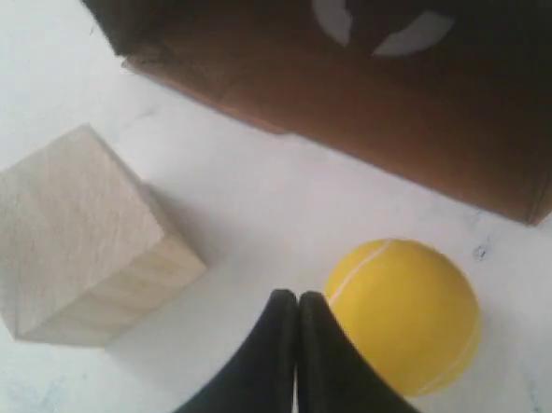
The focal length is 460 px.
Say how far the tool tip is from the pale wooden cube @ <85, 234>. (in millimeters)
86 millimeters
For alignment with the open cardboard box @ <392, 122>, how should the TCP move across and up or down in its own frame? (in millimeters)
right by 51 millimeters, up by 28 millimeters
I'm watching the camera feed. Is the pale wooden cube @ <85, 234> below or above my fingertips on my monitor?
above
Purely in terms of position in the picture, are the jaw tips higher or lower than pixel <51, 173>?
lower
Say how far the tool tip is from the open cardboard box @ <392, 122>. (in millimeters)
148 millimeters
